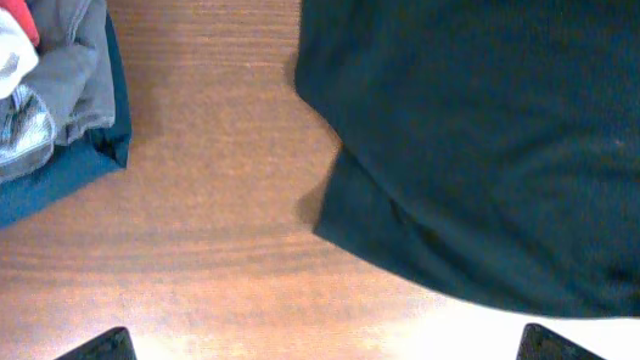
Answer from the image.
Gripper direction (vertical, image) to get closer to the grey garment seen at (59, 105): up.
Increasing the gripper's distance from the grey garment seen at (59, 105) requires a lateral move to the right.
